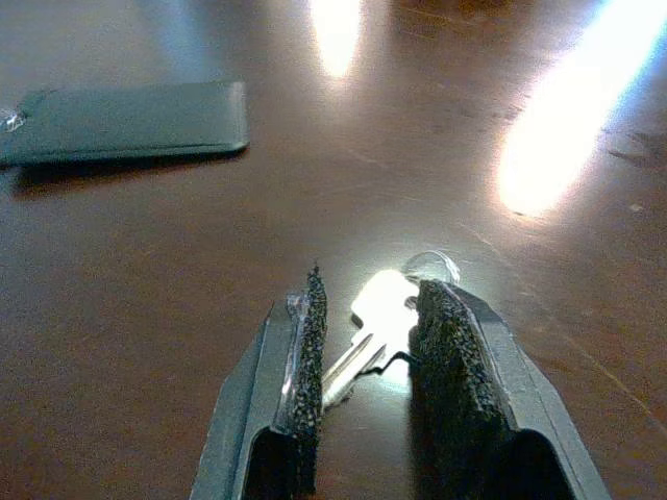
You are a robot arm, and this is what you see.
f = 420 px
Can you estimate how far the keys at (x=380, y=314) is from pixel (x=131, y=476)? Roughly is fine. 8 cm
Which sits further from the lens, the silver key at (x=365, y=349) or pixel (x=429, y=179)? Pixel (x=429, y=179)
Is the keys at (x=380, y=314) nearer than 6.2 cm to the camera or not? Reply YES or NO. NO
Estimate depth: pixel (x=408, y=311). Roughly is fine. 13 cm
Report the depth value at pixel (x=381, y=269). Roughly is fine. 14 cm
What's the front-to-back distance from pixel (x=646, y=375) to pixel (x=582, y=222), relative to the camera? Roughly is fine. 4 cm
